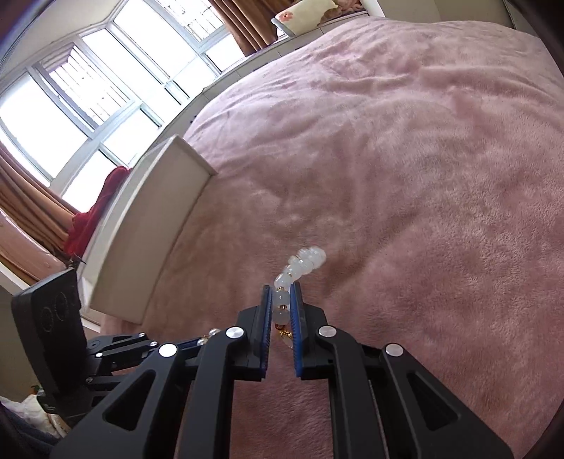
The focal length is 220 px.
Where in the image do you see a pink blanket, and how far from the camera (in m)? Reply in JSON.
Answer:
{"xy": [405, 158], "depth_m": 0.149}

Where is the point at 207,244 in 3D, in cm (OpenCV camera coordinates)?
(-8.9, 1.1, 25.0)

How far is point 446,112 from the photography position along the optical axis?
135mm

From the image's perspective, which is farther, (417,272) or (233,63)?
(233,63)

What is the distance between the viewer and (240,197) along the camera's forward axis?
26.0cm

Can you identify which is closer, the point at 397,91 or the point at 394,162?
the point at 394,162

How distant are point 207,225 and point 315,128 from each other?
0.185m

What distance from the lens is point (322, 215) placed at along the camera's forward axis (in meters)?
0.183

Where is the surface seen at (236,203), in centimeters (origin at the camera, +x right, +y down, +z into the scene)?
(-5.5, -3.8, 25.8)

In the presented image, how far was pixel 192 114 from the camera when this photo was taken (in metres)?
1.313

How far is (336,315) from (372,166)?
0.408ft

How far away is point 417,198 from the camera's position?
5.10 inches

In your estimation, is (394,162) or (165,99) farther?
(165,99)

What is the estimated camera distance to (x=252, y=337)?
0.269ft

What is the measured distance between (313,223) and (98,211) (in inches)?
40.83

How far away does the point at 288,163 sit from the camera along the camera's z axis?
24.1cm

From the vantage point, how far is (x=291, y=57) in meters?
0.490

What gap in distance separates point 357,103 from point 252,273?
23.7cm

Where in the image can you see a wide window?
(88, 95)
